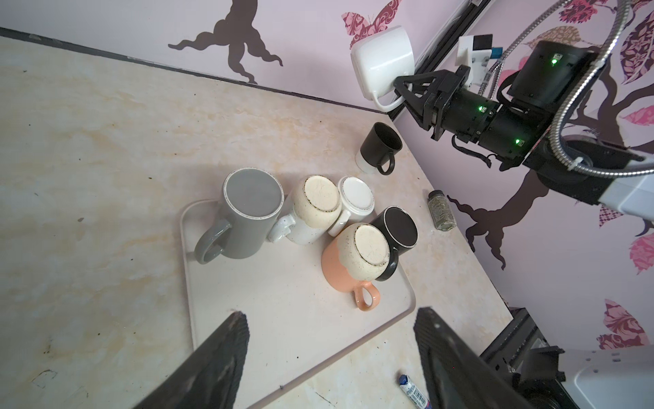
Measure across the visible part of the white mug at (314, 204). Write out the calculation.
Actual size ≈ 11.8 cm
Edges: (289, 239), (331, 181)
Size in the image = sqrt((331 - 289)^2 + (239 - 181)^2) = 72 px
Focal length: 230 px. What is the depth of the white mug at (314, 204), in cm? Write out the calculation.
Distance from the camera = focal length * actual size / size in the image = 230 * 11.8 / 72 = 37.7 cm
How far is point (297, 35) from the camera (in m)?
0.582
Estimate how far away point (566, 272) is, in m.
0.571
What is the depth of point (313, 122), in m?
0.625
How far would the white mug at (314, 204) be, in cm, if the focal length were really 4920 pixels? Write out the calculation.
Distance from the camera = focal length * actual size / size in the image = 4920 * 11.8 / 72 = 806.3 cm
